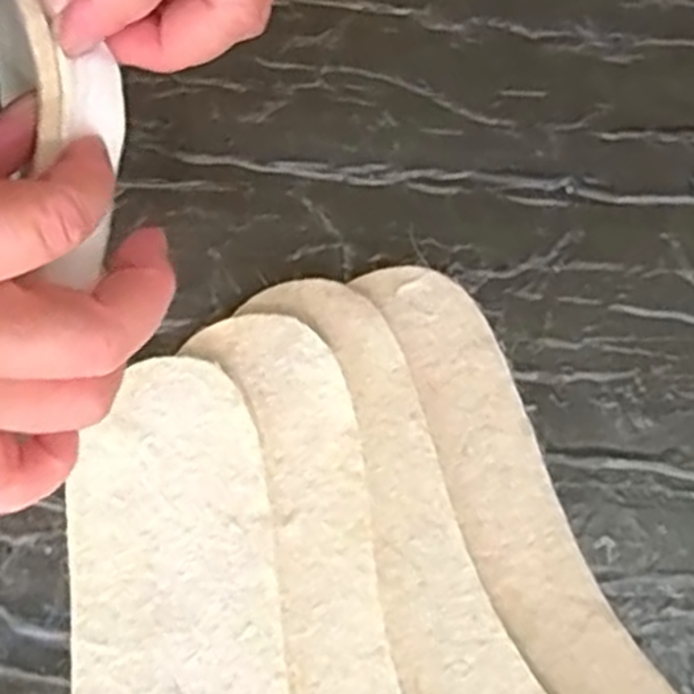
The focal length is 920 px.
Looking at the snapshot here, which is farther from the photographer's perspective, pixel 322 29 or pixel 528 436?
pixel 322 29

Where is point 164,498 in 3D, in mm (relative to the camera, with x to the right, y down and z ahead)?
(-59, 47, 304)

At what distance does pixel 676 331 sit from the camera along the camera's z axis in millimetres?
341

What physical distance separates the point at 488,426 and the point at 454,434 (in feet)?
0.04

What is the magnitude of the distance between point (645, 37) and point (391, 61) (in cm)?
10.7

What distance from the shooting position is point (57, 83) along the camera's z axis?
0.25 meters

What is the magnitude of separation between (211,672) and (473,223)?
0.583 feet

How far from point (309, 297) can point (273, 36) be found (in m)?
0.11

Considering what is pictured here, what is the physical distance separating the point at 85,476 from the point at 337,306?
101 millimetres

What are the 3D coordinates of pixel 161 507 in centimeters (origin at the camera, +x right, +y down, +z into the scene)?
(-6.0, 5.0, 30.4)

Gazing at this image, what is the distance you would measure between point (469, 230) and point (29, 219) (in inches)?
6.98

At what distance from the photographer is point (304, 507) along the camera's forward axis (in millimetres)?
304

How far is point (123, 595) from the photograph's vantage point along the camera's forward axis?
0.30 m

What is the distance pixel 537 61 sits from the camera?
0.36m

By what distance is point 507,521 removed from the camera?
0.31 meters

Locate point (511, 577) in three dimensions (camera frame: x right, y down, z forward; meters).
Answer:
(0.053, 0.073, 0.311)

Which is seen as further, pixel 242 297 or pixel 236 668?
pixel 242 297

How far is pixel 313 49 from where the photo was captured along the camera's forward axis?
360 mm

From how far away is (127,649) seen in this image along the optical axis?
0.30 metres

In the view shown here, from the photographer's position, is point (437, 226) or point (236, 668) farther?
point (437, 226)

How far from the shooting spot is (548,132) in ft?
1.17
